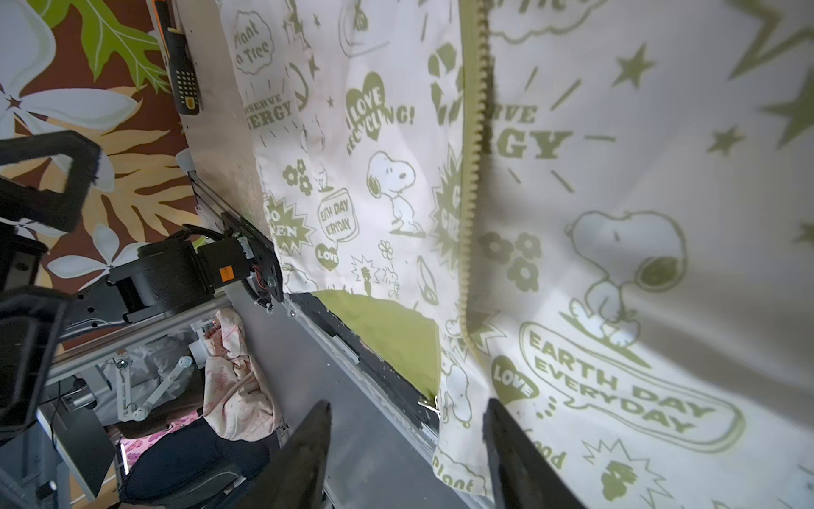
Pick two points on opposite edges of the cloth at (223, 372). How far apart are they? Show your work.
Actual size ≈ 27.9 cm
Edges: (207, 332), (252, 440)
Size in the image = √((252 − 207)² + (440 − 332)²) = 117 px
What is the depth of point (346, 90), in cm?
17.5
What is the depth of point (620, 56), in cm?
8.3
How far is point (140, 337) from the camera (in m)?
0.613
